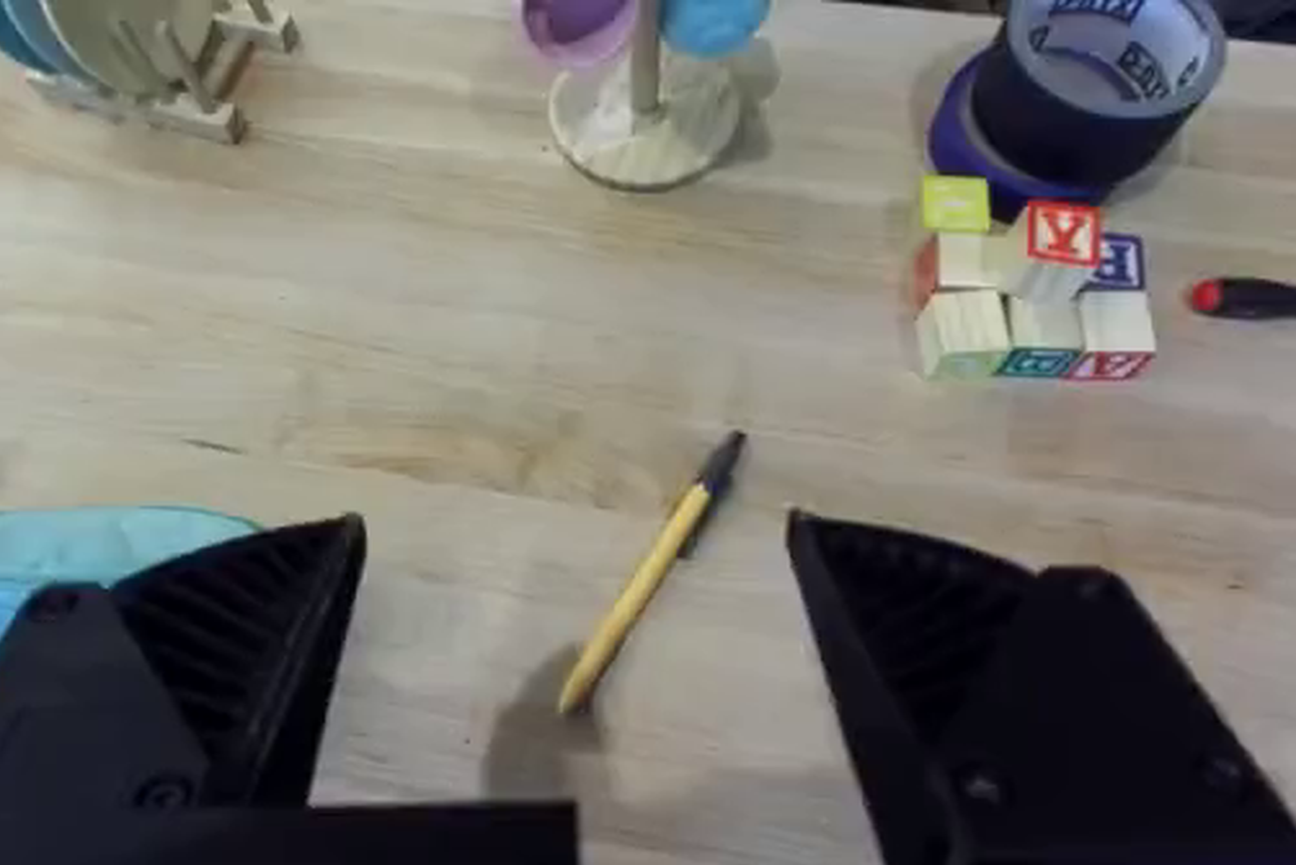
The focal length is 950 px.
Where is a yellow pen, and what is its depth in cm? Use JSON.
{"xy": [649, 569], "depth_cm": 40.7}
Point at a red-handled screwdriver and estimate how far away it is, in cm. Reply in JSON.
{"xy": [1274, 300], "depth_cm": 43.2}
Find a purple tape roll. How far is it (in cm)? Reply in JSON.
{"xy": [953, 138], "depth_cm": 46.2}
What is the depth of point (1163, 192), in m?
0.472
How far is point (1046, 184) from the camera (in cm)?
44.8
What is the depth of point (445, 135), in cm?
51.0
